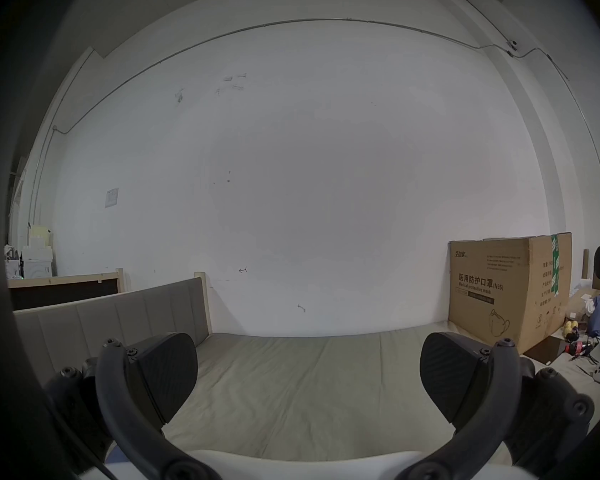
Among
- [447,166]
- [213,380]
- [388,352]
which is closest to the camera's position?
[213,380]

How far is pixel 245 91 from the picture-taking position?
119.5cm

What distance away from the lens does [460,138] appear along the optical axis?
3.320 feet

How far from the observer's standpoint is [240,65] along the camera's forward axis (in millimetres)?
1215

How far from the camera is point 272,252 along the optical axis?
1135 millimetres

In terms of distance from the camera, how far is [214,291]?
1.165 metres

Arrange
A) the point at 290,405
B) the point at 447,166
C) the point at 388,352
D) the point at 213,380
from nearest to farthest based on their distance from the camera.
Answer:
1. the point at 290,405
2. the point at 213,380
3. the point at 388,352
4. the point at 447,166

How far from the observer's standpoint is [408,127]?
106.4 centimetres

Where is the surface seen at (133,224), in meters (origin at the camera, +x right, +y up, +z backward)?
(-1.322, 0.110, -1.255)

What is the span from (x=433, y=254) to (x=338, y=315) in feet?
2.195

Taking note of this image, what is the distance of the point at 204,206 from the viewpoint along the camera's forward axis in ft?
3.903

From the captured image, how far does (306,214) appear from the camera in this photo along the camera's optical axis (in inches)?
44.15

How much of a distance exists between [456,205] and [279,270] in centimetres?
117.9

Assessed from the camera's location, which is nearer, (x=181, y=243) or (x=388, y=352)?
(x=388, y=352)

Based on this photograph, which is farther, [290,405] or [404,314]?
[404,314]

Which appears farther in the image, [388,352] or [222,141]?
[222,141]

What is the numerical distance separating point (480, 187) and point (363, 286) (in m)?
1.097

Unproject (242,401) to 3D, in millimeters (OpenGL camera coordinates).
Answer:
(-199, -540, -521)

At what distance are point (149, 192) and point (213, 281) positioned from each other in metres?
0.878

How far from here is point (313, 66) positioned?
3.761ft

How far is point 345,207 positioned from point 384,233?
26.6 centimetres

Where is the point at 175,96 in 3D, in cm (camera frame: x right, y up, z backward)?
(-112.1, 125.3, -126.9)

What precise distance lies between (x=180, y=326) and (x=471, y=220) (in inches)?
71.08
